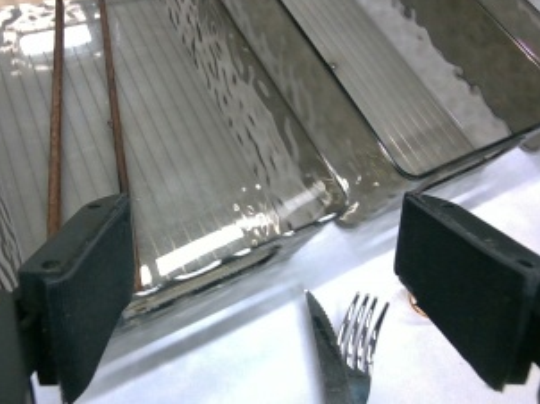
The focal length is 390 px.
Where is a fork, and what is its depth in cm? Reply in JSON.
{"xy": [354, 338], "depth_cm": 22.7}
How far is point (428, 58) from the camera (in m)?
0.32
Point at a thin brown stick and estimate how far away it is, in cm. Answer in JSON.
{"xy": [56, 118], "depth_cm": 25.0}
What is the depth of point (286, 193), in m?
0.23
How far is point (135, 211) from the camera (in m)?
0.24
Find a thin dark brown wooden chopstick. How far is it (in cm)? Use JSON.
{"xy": [113, 122], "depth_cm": 25.7}
